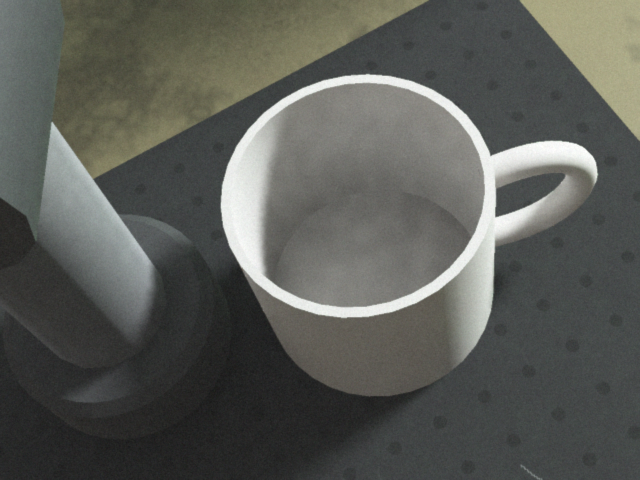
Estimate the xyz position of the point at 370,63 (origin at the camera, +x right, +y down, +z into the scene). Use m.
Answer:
(0.021, -0.073, 0.413)

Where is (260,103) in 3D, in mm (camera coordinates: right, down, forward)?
(-24, -56, 413)

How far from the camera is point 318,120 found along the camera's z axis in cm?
33.4

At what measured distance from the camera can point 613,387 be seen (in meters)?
0.340

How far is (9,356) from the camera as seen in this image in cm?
34.2

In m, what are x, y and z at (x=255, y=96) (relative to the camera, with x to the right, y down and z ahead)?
(-0.027, -0.059, 0.414)

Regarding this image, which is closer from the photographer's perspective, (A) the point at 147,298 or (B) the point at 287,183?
(A) the point at 147,298

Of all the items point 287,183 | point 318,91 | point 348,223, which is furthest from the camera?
point 348,223

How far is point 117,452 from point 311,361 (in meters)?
0.080

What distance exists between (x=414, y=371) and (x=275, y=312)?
0.182 ft

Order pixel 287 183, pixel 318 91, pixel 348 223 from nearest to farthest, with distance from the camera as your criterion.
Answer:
pixel 318 91, pixel 287 183, pixel 348 223

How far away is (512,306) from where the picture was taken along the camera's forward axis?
0.358m

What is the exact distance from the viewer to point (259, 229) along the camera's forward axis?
345 mm

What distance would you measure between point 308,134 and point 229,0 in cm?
12.9

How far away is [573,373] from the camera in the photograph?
344mm

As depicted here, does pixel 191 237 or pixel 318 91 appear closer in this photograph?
pixel 318 91

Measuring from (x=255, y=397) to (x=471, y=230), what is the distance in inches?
3.86

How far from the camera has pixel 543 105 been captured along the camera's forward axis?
393mm

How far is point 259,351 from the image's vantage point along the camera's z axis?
0.365 meters

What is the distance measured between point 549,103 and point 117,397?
7.83 inches

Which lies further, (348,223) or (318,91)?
(348,223)

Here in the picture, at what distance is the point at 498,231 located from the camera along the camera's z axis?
1.138 feet

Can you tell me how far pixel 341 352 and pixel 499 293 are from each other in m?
0.077
